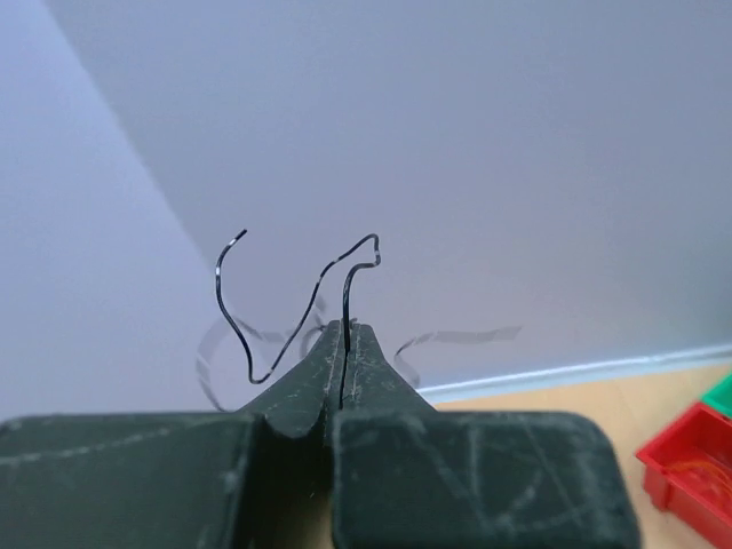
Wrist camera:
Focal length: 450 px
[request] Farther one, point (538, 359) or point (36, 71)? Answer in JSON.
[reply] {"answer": "point (538, 359)"}
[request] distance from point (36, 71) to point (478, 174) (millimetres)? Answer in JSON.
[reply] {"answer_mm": 500}
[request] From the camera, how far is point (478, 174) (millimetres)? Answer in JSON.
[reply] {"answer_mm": 563}
